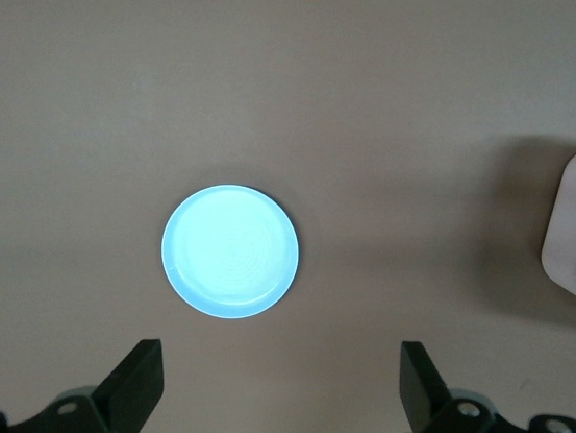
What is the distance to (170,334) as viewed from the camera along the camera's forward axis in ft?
1.950

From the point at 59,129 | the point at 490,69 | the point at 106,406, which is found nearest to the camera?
the point at 106,406

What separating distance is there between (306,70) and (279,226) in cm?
21.1

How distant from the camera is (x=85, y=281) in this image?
58.7 cm

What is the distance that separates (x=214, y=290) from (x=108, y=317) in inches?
6.35

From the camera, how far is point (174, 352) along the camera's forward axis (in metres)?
0.598

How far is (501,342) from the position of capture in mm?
573

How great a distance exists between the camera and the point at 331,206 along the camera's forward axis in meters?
0.554

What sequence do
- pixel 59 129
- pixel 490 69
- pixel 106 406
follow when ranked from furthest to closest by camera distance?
pixel 59 129 > pixel 490 69 > pixel 106 406

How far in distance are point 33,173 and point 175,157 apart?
199 millimetres

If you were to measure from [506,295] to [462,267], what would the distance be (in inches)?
3.06

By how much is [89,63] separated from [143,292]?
0.319 m

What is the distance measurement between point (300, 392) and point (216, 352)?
0.139 metres

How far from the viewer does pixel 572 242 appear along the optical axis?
0.465 meters

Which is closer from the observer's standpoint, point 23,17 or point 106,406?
point 106,406

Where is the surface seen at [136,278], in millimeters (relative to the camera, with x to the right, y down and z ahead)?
(-214, 87, 583)

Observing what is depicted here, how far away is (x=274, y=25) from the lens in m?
0.520

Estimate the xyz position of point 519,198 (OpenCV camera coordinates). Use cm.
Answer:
(31.9, -2.4, 54.0)

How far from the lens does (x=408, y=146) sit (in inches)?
21.11

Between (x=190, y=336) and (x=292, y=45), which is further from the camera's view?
(x=190, y=336)

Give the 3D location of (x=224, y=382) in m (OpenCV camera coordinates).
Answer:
(-0.093, 0.244, 0.602)

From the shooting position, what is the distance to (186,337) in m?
0.594

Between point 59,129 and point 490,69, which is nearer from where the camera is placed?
point 490,69
